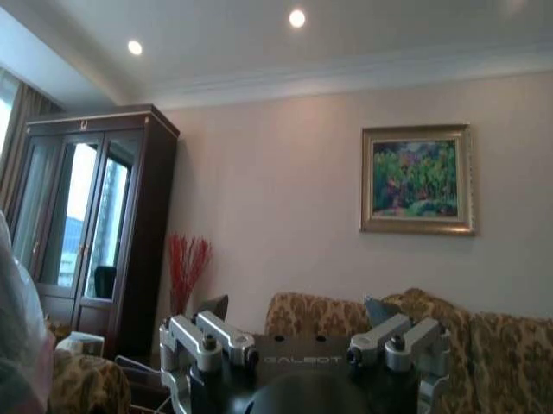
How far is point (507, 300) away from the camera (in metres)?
1.86

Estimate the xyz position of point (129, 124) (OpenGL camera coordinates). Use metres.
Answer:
(-1.334, 0.588, -2.475)

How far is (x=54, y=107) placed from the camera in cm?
321.5

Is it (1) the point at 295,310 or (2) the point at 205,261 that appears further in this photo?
(2) the point at 205,261

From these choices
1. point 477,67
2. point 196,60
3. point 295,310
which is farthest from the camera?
point 196,60

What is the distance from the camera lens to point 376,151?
2.27m

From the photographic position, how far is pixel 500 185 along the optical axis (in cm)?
200.7

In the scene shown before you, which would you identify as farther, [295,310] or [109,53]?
[109,53]

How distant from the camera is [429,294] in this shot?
6.544 feet

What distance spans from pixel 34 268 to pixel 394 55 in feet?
11.21

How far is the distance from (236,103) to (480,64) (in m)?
2.09

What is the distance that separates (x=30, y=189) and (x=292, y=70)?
2.69 m

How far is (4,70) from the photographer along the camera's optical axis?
2777mm

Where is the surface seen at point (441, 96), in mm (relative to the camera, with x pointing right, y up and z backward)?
(1310, 707, -2249)

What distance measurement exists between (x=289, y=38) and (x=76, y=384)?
2206 millimetres

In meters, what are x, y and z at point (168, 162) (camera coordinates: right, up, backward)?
(-1.072, 0.365, -2.712)

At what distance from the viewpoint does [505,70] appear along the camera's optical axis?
2150 mm

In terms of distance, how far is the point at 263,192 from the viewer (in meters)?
2.50

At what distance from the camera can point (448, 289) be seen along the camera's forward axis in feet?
6.46

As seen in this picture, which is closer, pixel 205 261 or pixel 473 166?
pixel 473 166

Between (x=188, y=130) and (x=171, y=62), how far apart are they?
506 millimetres

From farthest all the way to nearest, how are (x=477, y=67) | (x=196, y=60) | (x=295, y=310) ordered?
(x=196, y=60) > (x=477, y=67) > (x=295, y=310)

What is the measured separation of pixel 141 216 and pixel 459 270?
2496mm
